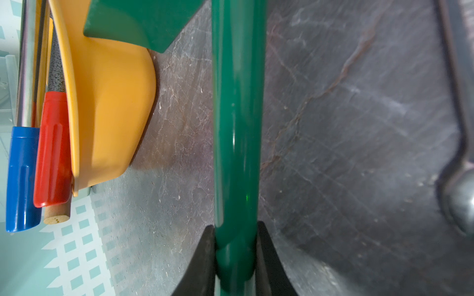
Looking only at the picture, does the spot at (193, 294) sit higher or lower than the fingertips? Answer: lower
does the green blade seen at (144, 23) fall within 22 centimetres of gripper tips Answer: yes
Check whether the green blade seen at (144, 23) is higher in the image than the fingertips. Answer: yes
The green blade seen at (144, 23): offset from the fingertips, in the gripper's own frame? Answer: left 6.7 centimetres, then up 10.7 centimetres, then forward 8.3 centimetres
